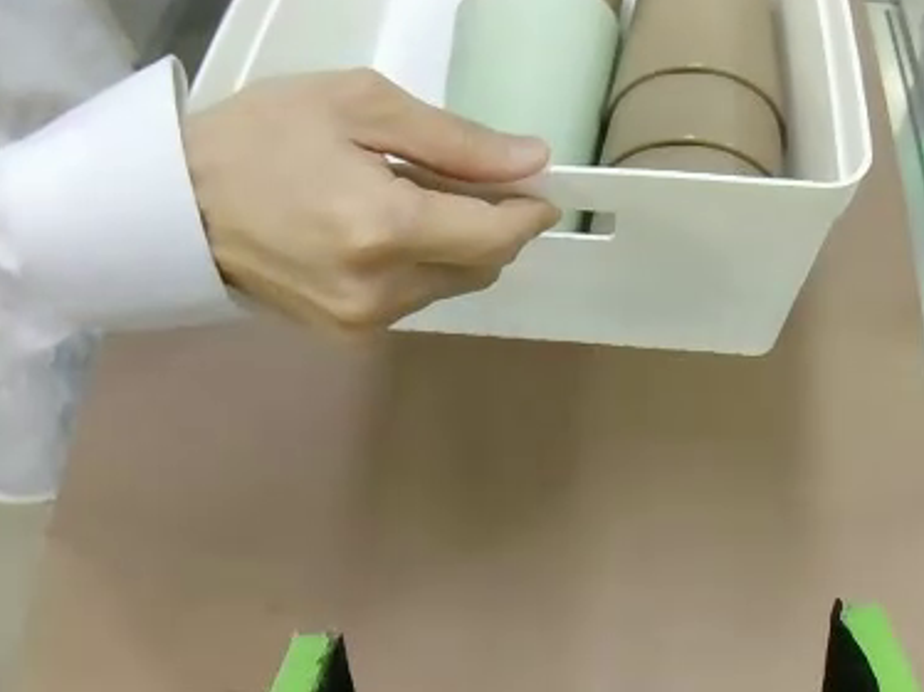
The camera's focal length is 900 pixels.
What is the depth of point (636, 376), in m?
0.578
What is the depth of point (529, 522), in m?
0.544
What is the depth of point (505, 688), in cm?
50.0
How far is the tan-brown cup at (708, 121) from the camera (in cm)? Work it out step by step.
Real span ~ 7.3 cm
Edge pixels: (610, 116), (778, 126)
Span in pixels = sqrt((778 - 610)**2 + (126 - 116)**2) = 168 px
Distance = focal length * real span / span in pixels = 900 * 7.3 / 168 = 39.1 cm
